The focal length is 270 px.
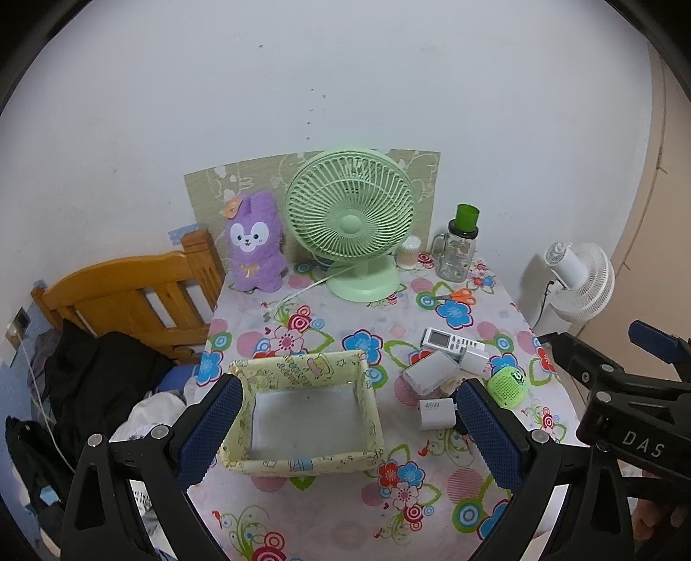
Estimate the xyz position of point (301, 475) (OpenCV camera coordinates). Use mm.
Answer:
(-64, 240, 305)

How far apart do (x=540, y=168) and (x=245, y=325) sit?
2.941 feet

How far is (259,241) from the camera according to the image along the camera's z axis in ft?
1.755

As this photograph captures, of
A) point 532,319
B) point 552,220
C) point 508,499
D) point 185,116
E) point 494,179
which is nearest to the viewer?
point 508,499

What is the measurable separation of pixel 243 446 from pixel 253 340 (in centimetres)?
23.5

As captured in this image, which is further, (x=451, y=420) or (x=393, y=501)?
(x=451, y=420)

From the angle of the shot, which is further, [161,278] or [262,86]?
[161,278]

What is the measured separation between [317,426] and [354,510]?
14.4cm

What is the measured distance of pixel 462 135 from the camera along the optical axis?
19.41 inches

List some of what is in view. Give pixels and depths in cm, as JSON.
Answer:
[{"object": "charger", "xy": [435, 414], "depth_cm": 36.0}, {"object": "speaker", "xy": [508, 386], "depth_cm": 39.8}, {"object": "pale yellow basket", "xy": [367, 385], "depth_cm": 33.0}, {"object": "remote", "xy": [449, 340], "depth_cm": 47.0}]

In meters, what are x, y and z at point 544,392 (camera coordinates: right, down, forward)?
(0.378, 0.175, 0.385)

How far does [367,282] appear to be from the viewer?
0.590 m

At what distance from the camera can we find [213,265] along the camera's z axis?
1.946 feet

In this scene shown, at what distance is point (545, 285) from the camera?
35.66 inches

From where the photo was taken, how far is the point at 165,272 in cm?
58.2

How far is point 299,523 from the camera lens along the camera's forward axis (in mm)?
266

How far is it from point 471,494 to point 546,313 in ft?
3.907

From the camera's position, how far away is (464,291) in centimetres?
59.0
